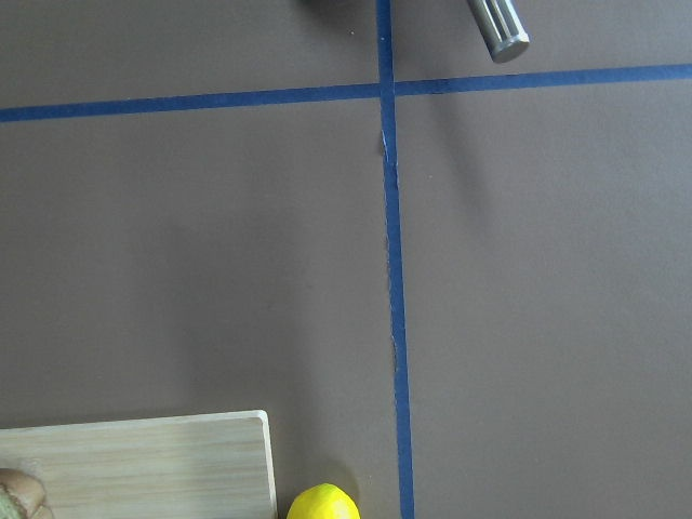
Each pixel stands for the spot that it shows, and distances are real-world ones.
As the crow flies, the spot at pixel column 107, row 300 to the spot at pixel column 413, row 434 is 0.251 metres.
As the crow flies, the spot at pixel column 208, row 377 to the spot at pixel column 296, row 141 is 0.189 metres.
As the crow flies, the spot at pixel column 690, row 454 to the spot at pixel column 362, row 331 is 0.261 metres.
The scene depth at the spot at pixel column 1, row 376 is 0.377 metres.
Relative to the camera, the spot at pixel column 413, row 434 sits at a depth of 0.373 metres.
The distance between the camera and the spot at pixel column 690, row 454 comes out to 0.370 metres.
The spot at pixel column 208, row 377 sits 0.375 metres from the camera.
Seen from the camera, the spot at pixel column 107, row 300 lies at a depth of 0.375 metres.
